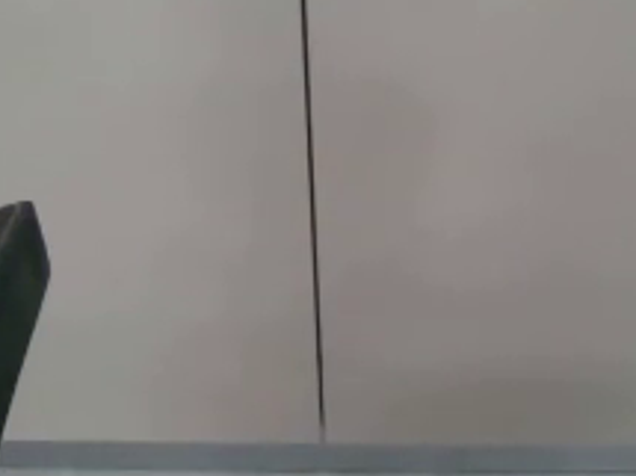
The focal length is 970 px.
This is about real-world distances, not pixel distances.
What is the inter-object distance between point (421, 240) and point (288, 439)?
0.751ft

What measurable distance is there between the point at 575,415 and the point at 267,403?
23.9 centimetres

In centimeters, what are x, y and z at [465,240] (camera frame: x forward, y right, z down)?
(62.1, 9.6, 0.2)

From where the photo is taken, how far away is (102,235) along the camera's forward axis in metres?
0.625

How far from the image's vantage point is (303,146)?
574mm

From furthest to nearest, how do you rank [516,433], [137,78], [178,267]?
[516,433], [178,267], [137,78]

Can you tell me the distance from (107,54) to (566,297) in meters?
0.340

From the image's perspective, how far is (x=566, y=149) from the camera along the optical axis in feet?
1.874

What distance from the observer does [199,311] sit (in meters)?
0.671

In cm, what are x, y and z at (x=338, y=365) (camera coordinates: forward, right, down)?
(70.3, 1.5, 9.4)

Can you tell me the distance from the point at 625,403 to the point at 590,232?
18.5 cm

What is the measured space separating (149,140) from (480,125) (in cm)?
19.6

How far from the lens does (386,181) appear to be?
590 mm

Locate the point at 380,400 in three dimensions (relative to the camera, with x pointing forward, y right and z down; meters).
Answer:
(0.731, 0.047, 0.125)

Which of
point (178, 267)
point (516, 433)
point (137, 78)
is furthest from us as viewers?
point (516, 433)

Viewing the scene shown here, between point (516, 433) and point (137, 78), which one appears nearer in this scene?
point (137, 78)

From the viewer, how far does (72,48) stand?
53.5 cm

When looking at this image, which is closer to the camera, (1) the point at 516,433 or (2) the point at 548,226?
(2) the point at 548,226

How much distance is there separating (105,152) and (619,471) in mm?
558

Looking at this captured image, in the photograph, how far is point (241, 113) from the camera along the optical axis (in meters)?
0.560

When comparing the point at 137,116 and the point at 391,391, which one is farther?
the point at 391,391

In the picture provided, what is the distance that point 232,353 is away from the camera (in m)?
0.698

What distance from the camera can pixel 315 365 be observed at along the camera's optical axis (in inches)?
27.71
